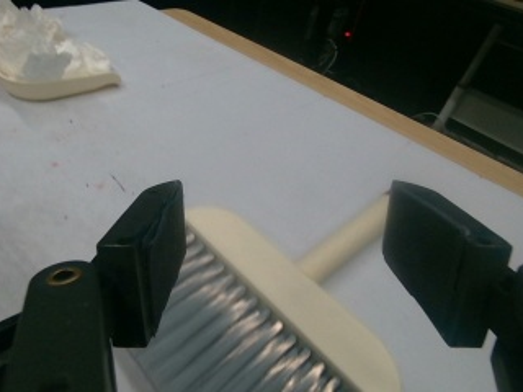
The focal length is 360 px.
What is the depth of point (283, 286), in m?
0.23
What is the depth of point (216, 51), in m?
0.50
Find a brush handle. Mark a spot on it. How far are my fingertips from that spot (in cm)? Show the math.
Where the fingertips would meet: at (285, 216), depth ≈ 11.2 cm
Brush handle: at (360, 232), depth ≈ 27.7 cm
Ahead = object depth - fingertip depth = 27.7 - 11.2 = 16.5 cm
Right of the fingertips ≈ 7.1 cm
Down from the fingertips ≈ 2.2 cm
Total distance = sqrt(ahead^2 + right^2 + down^2) = sqrt(16.5^2 + 7.1^2 + 2.2^2) = 18.1 cm
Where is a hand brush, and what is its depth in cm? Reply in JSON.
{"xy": [257, 334], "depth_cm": 20.1}
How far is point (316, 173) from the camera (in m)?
0.32
